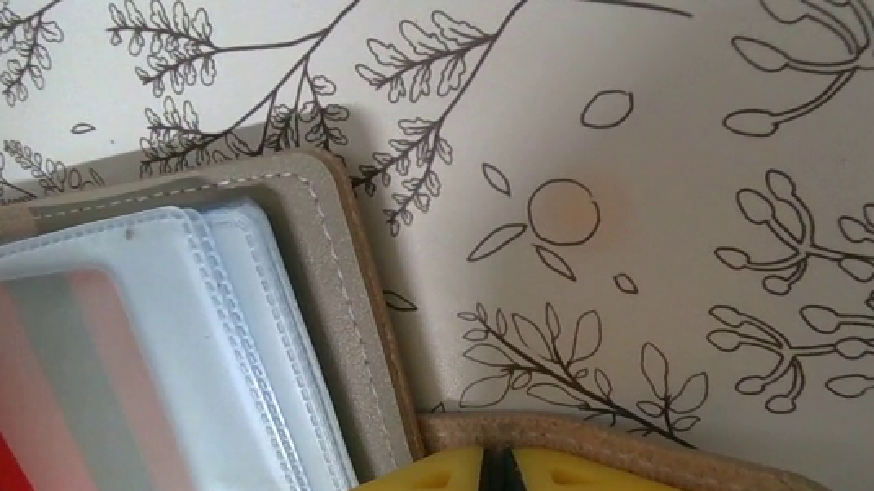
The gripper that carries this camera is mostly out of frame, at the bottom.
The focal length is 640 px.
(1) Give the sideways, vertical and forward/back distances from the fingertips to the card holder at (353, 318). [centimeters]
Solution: 2.0 left, 2.4 up and 0.5 forward
